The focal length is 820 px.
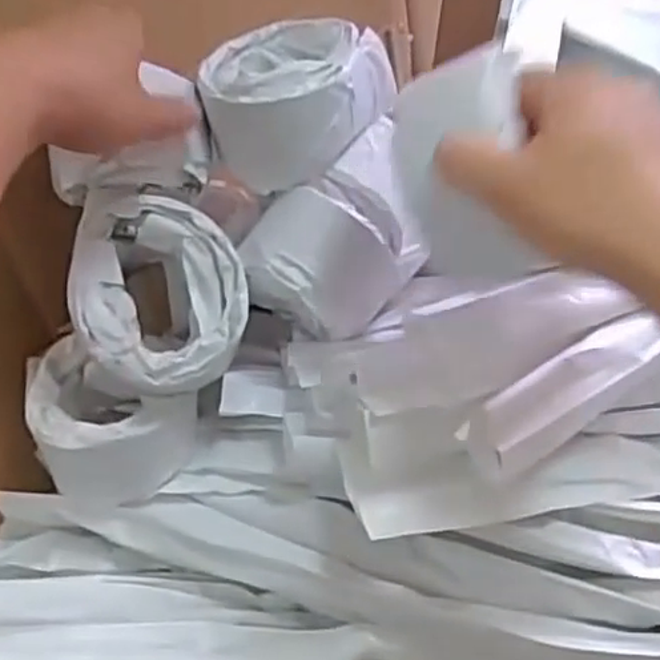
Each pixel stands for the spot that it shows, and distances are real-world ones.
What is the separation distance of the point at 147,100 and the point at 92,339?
4.68 inches

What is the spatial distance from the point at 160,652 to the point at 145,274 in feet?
0.668

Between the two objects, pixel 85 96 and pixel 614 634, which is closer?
pixel 85 96

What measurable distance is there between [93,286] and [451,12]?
42.8 cm

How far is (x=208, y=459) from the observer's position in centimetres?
45.7

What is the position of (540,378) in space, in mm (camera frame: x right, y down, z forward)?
(95, 22, 371)

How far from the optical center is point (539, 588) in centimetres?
40.3

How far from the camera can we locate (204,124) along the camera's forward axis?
0.443 metres

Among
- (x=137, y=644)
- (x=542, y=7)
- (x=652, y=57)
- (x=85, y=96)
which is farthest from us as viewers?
(x=542, y=7)

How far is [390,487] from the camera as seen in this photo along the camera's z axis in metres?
0.387

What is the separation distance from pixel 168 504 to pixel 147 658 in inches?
3.07

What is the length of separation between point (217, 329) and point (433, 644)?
0.189m

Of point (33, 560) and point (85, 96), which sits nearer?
point (85, 96)

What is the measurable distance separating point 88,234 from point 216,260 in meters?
0.066

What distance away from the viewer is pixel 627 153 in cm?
28.8

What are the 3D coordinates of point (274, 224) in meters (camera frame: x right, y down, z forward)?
(-0.029, -0.056, 0.434)

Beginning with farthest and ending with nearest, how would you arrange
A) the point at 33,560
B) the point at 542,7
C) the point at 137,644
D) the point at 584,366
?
the point at 542,7 > the point at 33,560 > the point at 137,644 > the point at 584,366

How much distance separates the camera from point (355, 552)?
41.7 cm

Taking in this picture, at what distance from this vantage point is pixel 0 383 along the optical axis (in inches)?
19.00

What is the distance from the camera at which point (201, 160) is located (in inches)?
17.12

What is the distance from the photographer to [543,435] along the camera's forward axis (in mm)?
371

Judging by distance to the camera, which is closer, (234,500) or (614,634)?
(614,634)

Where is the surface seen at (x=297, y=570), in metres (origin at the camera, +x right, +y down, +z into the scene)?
(-0.017, 0.122, 0.414)
